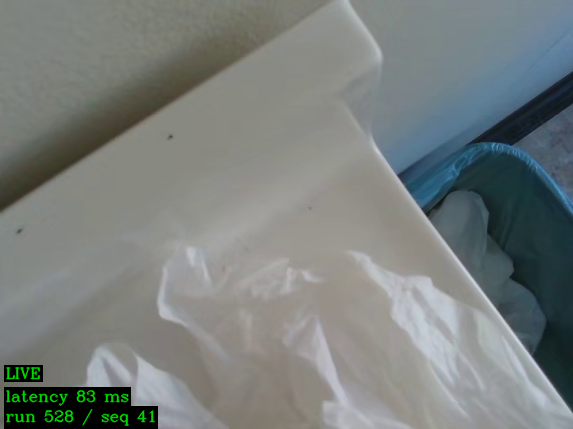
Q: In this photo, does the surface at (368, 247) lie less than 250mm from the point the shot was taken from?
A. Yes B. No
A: A
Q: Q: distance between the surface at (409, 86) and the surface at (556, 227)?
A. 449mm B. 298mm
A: A
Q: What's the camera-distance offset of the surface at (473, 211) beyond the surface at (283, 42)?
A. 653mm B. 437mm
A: A
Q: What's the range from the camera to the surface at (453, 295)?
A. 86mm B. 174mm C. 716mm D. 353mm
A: B
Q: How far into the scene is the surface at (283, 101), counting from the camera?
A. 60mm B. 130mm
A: B
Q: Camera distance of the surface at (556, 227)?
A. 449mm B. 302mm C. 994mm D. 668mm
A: D
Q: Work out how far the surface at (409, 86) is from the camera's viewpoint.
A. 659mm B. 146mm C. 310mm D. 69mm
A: C
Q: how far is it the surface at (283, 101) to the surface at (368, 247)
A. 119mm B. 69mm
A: B
